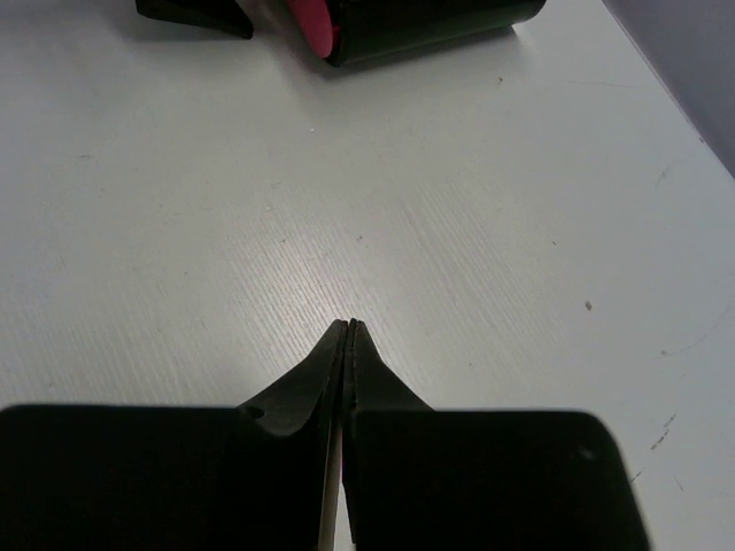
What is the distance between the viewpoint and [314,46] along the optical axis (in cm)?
33.0

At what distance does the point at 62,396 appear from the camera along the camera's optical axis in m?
0.251

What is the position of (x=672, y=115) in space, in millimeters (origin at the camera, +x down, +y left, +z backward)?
(-162, -296, -431)

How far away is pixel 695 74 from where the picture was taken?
17.13 inches

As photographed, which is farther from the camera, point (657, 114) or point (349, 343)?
point (657, 114)

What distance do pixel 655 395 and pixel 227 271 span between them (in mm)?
329

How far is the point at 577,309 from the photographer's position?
0.346 m

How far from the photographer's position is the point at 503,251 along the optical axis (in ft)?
1.130

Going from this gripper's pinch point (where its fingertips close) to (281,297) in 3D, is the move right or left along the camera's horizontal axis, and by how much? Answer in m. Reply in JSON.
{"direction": "left", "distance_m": 0.050}

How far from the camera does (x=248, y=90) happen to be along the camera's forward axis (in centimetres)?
33.2

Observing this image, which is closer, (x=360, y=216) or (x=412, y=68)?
(x=360, y=216)

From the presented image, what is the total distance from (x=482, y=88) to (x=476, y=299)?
0.188m

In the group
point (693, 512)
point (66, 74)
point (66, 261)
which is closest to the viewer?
point (66, 261)

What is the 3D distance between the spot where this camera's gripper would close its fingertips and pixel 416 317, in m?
0.169

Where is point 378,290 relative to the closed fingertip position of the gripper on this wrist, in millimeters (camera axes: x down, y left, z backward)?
(-11, -14, -163)

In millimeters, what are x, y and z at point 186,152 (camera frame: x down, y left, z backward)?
(-90, 125, -308)

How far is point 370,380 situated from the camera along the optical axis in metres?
0.094

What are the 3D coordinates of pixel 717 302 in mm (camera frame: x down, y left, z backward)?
(17, -300, -381)

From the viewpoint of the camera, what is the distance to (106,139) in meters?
0.297

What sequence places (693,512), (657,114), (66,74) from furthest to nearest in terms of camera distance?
(657,114)
(693,512)
(66,74)

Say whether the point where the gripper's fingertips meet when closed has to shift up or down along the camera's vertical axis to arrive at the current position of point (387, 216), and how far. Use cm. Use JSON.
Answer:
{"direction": "up", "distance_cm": 6.5}

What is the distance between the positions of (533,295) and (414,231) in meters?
0.104

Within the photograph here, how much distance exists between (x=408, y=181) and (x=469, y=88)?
0.365ft

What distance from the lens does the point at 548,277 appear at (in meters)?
0.348

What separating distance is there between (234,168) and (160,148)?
5.1cm

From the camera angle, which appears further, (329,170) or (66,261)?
(329,170)

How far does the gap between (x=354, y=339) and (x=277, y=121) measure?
25.1 centimetres
